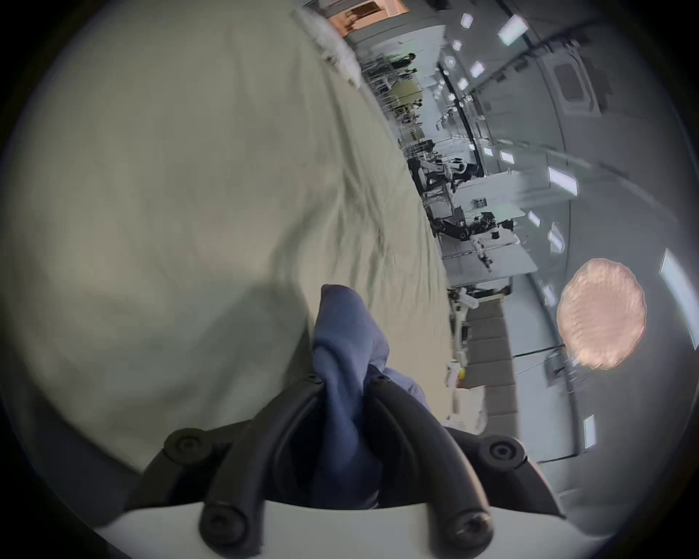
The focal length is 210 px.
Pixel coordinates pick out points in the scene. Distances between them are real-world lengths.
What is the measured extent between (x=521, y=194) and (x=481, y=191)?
1355mm

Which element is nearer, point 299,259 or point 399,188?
point 299,259

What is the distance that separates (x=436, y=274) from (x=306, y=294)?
0.846m

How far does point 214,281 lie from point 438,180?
14.808 feet

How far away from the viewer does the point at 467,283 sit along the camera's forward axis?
2.807m

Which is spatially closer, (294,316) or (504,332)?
(294,316)

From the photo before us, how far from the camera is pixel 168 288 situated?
0.081 metres

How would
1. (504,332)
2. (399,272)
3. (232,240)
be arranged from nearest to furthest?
(232,240)
(399,272)
(504,332)

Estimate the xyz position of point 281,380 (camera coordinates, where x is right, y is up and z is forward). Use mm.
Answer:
(-49, -72, 131)

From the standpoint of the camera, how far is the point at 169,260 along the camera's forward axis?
0.084 meters

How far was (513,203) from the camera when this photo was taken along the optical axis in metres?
4.601

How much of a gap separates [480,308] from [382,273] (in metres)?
1.267

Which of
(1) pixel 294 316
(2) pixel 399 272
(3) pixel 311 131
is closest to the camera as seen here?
(1) pixel 294 316

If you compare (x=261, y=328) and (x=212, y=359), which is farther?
(x=261, y=328)

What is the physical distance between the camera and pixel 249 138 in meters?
0.135

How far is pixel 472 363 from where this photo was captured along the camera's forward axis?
99.4 cm

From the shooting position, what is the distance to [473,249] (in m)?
3.436

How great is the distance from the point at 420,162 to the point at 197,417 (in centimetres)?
458.9

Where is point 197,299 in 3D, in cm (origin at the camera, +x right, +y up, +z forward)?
(-8.6, -1.1, 9.6)

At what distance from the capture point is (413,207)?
72.6 cm

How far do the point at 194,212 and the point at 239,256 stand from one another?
0.137 feet

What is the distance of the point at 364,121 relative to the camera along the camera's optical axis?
44.7cm

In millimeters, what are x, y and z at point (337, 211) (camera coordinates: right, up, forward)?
(-15, 83, 238)
